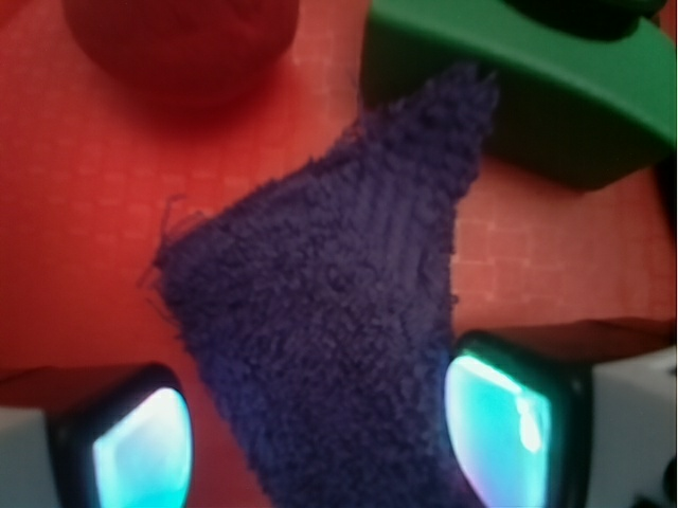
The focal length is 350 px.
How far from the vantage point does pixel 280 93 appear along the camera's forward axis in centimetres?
8.9

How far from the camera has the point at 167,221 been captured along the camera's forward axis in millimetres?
85

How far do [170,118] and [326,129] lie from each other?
0.04 metres

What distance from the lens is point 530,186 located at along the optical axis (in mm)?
82

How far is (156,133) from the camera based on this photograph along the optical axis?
88mm

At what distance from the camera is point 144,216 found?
0.09m

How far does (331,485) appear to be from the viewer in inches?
2.64

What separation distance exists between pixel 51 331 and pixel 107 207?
0.03 metres

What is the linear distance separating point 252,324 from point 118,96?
72 millimetres

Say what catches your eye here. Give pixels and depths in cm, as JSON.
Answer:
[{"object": "rag", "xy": [329, 329], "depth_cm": 6.9}, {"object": "ball", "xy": [181, 43], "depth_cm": 6.0}, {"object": "block", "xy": [551, 95], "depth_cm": 5.7}]

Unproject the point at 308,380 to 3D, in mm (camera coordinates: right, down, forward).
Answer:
(-3, 24, 69)

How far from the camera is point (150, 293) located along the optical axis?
8.3 cm

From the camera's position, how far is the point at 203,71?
6.4cm

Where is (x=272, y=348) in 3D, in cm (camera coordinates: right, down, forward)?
(-1.0, 1.8, 7.0)

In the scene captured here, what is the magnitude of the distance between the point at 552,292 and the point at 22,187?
5.40 inches
